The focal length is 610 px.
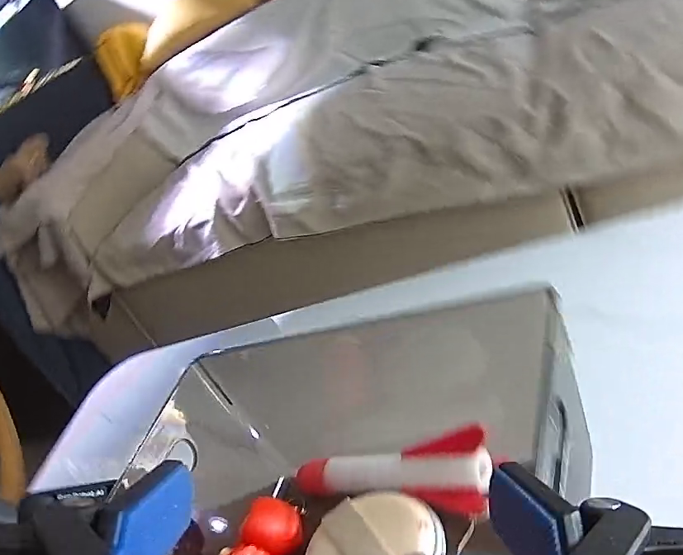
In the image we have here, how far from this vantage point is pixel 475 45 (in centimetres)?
124.3

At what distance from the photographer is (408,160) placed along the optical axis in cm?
103.3

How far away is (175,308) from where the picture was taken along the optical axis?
1.384 meters

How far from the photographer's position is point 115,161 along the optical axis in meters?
1.544

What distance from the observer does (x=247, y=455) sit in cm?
48.7

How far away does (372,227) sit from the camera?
3.652 ft

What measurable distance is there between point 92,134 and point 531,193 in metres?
1.263

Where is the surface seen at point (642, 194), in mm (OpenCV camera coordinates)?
(504, -147, 944)

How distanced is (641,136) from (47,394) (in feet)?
4.979

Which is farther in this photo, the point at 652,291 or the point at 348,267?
the point at 348,267

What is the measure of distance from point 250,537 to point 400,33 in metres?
1.348

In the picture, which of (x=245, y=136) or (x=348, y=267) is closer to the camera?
(x=348, y=267)

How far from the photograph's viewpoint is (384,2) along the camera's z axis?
1456mm

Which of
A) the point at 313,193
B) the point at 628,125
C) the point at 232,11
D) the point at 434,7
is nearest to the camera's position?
the point at 628,125

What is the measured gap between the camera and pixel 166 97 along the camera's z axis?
1.747 meters

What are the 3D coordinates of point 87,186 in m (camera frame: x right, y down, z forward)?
(-0.633, -0.236, 1.437)

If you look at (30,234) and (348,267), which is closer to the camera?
(348,267)

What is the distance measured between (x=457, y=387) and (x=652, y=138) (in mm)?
699

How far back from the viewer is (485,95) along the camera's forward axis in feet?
3.284

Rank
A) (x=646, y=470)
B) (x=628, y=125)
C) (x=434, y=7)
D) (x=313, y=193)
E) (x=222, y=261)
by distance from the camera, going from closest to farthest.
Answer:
(x=646, y=470)
(x=628, y=125)
(x=313, y=193)
(x=222, y=261)
(x=434, y=7)

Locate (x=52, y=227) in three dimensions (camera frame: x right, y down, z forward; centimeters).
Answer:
(-67.9, -12.7, 133.6)

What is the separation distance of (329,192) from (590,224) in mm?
467

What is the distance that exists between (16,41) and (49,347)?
106.4 cm
